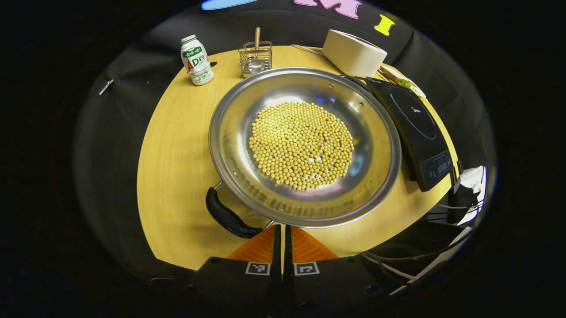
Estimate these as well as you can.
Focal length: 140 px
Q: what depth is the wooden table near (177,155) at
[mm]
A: 233
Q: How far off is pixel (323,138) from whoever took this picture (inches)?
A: 8.6
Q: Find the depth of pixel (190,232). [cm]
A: 18.4
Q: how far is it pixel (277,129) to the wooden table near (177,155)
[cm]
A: 21.2
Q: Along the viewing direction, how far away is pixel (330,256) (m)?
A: 0.074
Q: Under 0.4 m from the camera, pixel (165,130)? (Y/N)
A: Y
